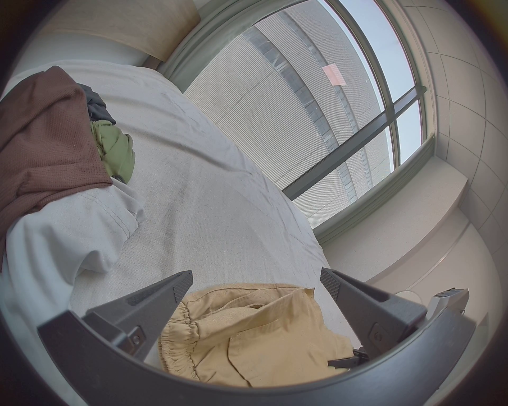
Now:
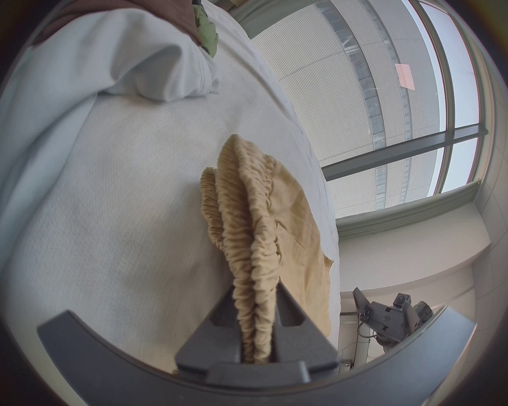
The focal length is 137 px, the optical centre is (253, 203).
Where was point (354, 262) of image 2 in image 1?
[348, 260]
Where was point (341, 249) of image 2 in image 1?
[327, 254]
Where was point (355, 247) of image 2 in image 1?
[342, 246]
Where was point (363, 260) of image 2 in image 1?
[355, 254]
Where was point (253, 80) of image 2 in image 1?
[184, 156]
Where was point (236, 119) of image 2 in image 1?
[171, 228]
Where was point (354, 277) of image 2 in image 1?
[352, 273]
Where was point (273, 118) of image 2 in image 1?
[213, 188]
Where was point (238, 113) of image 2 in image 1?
[172, 219]
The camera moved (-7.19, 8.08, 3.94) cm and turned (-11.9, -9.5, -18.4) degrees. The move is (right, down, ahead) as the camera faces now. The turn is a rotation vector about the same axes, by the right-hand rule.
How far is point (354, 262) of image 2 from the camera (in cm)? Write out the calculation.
Same point in image 1: (348, 260)
Lens distortion: too large to triangulate
Estimated depth ~ 148.6 cm
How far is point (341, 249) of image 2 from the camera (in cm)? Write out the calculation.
Same point in image 1: (327, 254)
Lens distortion: too large to triangulate
Estimated depth ~ 170.1 cm
